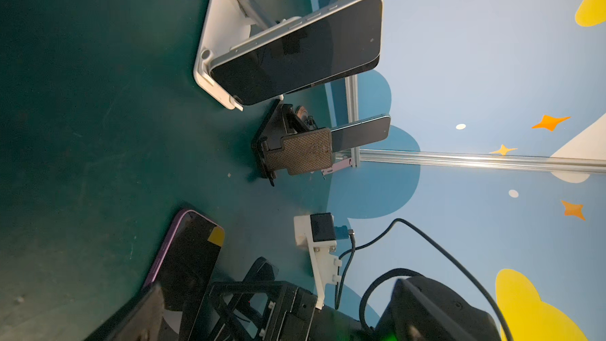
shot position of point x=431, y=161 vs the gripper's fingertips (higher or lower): Higher
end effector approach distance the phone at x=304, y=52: 0.146 m
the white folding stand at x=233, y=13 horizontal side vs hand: Left
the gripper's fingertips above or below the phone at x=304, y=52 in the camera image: Below
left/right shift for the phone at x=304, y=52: 0.025 m to the right
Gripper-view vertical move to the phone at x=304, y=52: Up
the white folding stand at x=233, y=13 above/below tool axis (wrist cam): 0.109 m up
